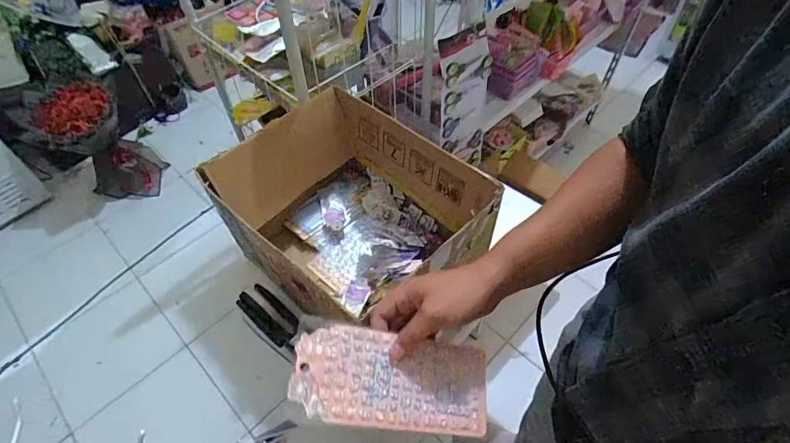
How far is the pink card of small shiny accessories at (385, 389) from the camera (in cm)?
46.0
